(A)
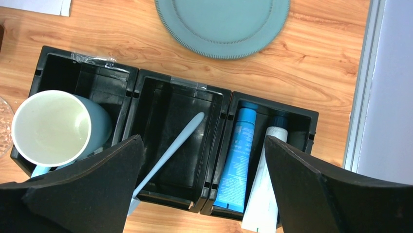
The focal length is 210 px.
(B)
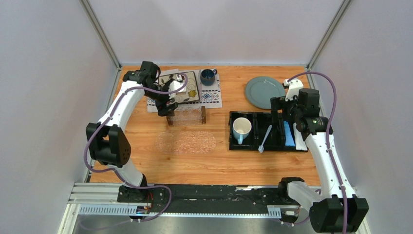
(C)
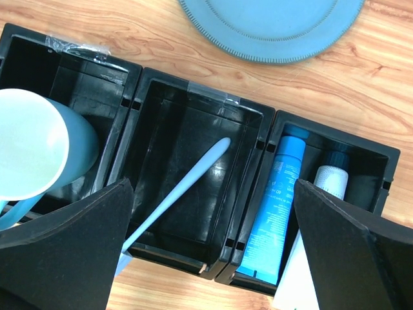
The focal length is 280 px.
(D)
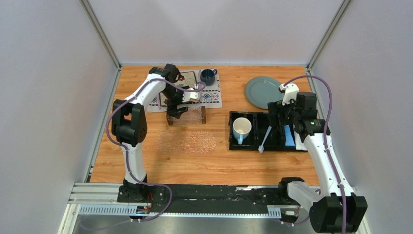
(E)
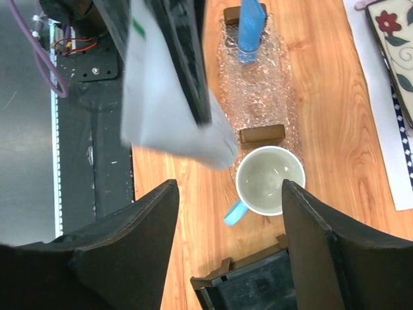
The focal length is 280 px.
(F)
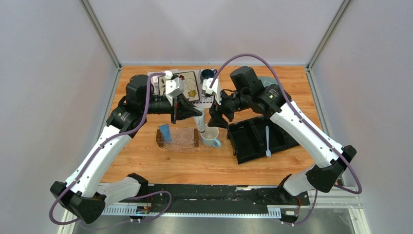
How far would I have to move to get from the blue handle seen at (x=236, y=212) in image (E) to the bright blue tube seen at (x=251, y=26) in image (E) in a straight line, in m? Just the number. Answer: 0.223
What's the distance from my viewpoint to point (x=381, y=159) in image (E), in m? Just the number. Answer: 0.409
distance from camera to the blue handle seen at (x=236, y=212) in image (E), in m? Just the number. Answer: 0.332
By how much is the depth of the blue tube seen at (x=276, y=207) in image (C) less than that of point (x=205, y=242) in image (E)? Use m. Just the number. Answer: 0.305
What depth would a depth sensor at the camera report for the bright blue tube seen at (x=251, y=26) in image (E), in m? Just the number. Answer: 0.325
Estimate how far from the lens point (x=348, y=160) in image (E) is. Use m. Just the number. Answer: 0.416
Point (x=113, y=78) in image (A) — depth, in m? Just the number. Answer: 0.328
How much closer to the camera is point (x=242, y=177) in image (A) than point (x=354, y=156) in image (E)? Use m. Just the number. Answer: 0.117
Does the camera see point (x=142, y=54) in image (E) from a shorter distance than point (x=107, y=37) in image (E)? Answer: Yes.
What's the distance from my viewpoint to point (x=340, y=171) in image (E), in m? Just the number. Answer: 0.416
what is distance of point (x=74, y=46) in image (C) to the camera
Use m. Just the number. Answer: 0.235
